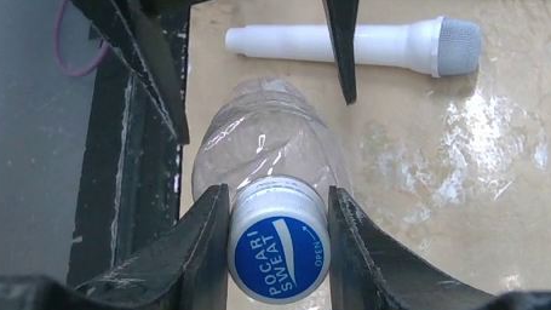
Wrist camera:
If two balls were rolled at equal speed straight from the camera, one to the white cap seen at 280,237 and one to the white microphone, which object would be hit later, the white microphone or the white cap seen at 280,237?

the white microphone

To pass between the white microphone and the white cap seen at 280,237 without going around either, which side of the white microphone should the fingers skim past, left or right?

left

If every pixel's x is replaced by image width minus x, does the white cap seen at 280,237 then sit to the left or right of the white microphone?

right

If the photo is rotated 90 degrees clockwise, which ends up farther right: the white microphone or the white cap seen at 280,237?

the white microphone

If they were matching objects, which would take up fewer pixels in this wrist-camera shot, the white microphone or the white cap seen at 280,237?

the white microphone

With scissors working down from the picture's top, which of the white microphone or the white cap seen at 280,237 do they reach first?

the white microphone

